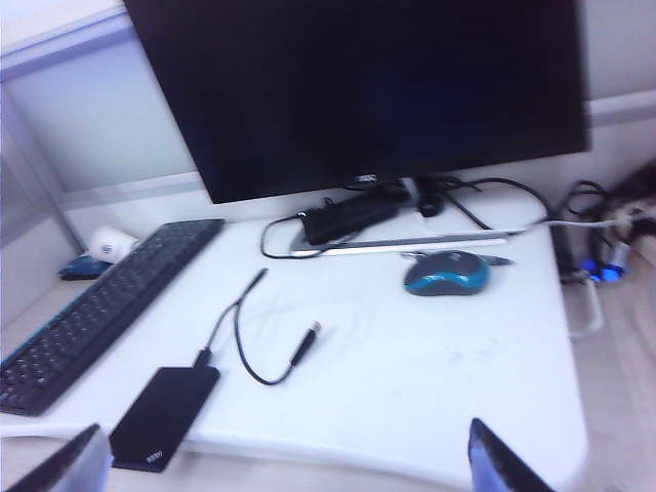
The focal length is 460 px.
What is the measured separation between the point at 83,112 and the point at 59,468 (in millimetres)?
997

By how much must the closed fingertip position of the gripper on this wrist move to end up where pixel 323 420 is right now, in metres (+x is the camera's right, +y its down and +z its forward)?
(-0.001, 0.124, 0.333)

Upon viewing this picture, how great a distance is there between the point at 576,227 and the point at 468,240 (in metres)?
0.136

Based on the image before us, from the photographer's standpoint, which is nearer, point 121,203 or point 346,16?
point 346,16

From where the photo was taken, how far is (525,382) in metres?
0.403

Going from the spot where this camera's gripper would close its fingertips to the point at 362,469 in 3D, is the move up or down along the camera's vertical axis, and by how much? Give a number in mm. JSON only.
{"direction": "down", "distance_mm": 169}

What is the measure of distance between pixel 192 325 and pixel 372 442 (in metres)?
0.327

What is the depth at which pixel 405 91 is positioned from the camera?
22.54 inches

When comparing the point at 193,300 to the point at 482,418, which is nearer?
the point at 482,418

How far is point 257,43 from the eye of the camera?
1.967ft

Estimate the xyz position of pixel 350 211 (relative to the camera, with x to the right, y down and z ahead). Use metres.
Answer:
(0.025, -0.052, 0.730)

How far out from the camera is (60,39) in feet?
2.706

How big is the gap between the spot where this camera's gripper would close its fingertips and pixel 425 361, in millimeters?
380

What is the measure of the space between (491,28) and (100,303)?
65.3 centimetres

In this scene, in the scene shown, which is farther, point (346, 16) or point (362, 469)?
point (346, 16)

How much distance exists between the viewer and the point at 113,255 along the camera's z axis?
0.973m

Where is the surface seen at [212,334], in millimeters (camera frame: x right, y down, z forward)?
(-152, 113, 587)

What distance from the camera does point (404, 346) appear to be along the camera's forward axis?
48.0 centimetres

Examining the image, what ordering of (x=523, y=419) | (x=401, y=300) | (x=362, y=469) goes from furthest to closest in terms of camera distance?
(x=401, y=300), (x=362, y=469), (x=523, y=419)

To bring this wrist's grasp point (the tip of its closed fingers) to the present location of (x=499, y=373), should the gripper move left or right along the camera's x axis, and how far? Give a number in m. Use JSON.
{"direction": "right", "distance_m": 0.157}

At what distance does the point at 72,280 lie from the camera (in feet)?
3.326

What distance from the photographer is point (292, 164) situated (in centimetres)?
68.5

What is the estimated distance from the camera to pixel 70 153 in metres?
0.988

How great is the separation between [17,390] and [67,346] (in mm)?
76

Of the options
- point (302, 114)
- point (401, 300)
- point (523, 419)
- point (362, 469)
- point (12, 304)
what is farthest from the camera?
point (12, 304)

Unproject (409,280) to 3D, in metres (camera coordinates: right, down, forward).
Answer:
(0.089, 0.042, 0.549)

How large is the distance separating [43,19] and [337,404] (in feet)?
2.825
